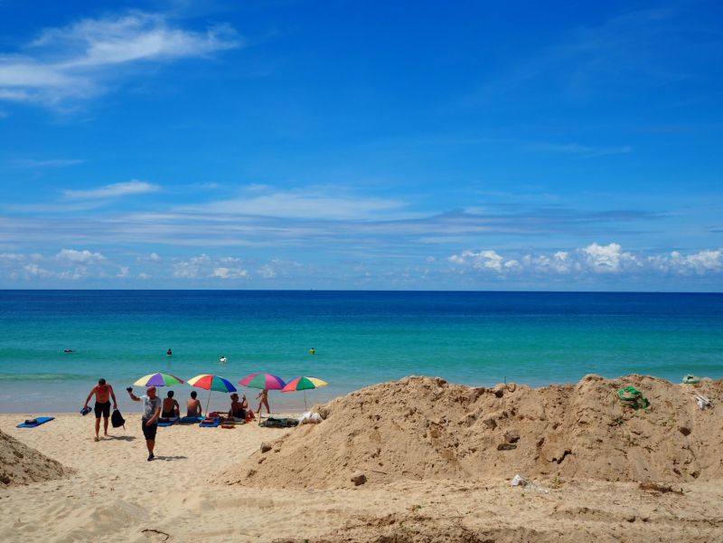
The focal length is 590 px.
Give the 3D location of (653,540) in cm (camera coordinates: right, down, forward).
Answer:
(388, 357, 789)

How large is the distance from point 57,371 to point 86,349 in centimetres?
1012

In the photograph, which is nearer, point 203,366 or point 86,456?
point 86,456

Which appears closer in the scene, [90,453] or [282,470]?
[282,470]

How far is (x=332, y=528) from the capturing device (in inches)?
322

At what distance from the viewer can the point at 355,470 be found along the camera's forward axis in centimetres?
1047

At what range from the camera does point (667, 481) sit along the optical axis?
34.4ft

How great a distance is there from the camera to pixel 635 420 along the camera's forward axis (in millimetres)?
11609

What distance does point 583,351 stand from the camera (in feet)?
137

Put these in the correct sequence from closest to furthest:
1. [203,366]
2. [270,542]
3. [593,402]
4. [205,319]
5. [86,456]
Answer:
[270,542] < [593,402] < [86,456] < [203,366] < [205,319]

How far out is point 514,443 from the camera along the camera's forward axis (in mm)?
11094

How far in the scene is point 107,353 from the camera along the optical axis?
39.0m

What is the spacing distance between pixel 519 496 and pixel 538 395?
3272mm

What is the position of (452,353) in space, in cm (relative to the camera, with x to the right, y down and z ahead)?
(631, 568, 4128)

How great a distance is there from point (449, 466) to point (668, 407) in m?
4.95

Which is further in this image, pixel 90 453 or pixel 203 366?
pixel 203 366

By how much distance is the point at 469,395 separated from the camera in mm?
12219

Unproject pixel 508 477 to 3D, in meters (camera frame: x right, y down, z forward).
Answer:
(2.54, 3.55, 10.27)

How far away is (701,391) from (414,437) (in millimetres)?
6516

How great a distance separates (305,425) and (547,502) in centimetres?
527

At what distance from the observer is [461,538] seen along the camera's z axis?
777 cm

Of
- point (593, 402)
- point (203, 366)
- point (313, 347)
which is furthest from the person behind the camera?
point (313, 347)

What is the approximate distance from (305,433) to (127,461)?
4.65 metres
